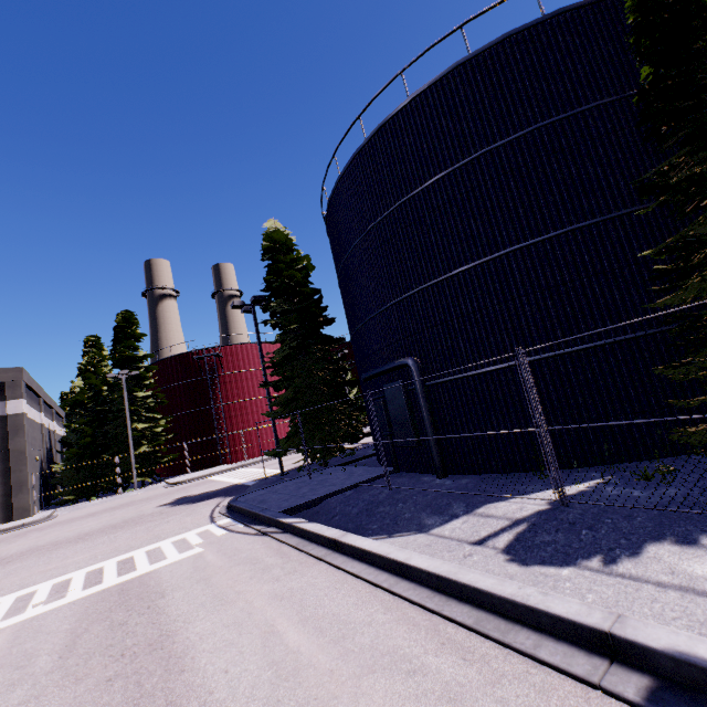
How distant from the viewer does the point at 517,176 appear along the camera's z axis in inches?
392

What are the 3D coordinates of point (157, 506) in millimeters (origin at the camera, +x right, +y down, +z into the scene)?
(-10470, 8169, 18875)

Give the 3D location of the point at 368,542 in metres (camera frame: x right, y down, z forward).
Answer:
(0.28, 3.57, 6.66)

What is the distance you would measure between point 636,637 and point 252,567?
6.70 m

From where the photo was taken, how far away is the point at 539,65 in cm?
994

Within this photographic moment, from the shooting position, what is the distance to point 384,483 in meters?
12.1

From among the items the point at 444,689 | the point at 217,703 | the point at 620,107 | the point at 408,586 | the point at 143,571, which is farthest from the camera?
the point at 620,107

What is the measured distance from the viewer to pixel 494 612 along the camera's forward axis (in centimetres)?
423

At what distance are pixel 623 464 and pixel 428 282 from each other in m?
7.10

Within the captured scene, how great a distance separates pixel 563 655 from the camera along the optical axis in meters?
3.39

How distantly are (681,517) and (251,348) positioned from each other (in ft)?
123

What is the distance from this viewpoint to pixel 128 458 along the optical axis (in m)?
31.5

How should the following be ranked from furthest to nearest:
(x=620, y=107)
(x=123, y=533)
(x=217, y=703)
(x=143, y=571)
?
(x=123, y=533) > (x=620, y=107) > (x=143, y=571) > (x=217, y=703)

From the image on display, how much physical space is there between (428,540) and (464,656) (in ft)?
12.2

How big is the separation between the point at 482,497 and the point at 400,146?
36.7 ft

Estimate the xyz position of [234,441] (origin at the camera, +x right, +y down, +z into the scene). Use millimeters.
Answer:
(-12115, 8959, 36062)

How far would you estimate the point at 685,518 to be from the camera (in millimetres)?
5352

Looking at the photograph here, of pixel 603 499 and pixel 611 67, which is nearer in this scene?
pixel 603 499

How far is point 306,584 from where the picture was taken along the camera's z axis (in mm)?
6160

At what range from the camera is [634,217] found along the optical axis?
8.95 meters

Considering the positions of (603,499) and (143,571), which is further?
(143,571)

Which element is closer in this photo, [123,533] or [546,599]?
[546,599]

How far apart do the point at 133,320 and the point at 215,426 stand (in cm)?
1321
